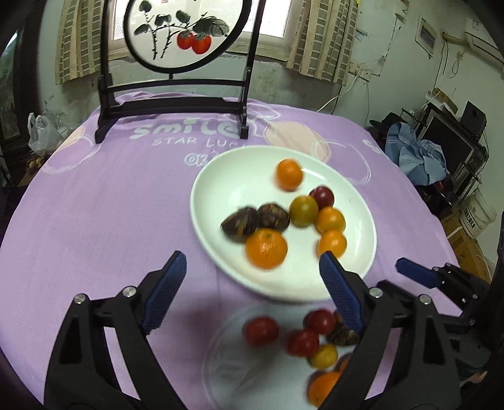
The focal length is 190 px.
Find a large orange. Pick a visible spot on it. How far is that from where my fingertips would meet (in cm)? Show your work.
Where the fingertips would meet: at (251, 251), depth ≈ 13.1 cm
Large orange: at (266, 245), depth ≈ 18.4 cm
Forward = object depth - fingertip depth = 18.4 - 13.1 = 5.3 cm
Right of the fingertips ≈ 1.5 cm
Down from the fingertips ≈ 0.9 cm
Distance = sqrt(forward^2 + right^2 + down^2) = sqrt(5.3^2 + 1.5^2 + 0.9^2) = 5.6 cm
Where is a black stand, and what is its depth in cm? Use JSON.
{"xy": [111, 110], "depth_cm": 34.0}
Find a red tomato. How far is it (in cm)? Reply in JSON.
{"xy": [261, 330], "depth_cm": 14.0}
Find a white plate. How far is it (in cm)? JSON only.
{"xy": [238, 178], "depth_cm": 28.9}
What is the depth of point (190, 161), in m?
0.303
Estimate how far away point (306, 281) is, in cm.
19.5
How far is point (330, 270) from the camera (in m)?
0.097
